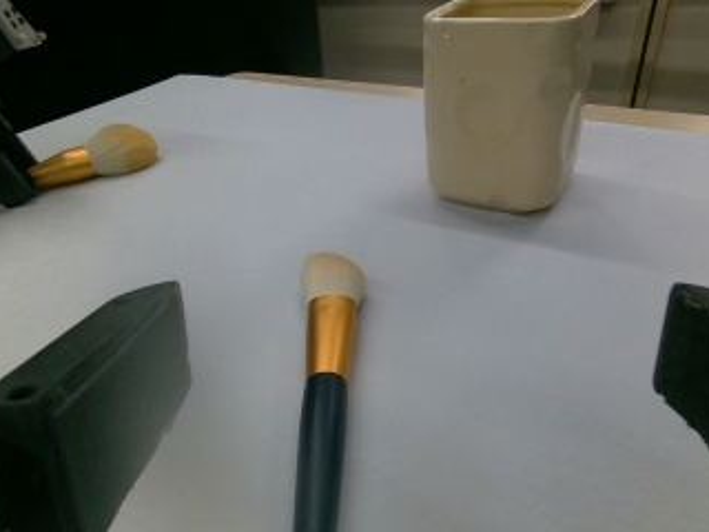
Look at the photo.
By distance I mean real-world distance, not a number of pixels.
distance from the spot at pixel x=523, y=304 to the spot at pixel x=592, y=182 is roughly 0.13 m
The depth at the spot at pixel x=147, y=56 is 1.06 m.
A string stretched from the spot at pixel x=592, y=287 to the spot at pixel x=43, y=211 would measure 0.38 m.
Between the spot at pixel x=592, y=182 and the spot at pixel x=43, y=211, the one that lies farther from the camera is the spot at pixel x=43, y=211.
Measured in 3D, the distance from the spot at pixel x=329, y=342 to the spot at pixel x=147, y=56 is 1.08 m.
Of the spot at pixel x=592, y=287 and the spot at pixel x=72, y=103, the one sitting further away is the spot at pixel x=72, y=103.
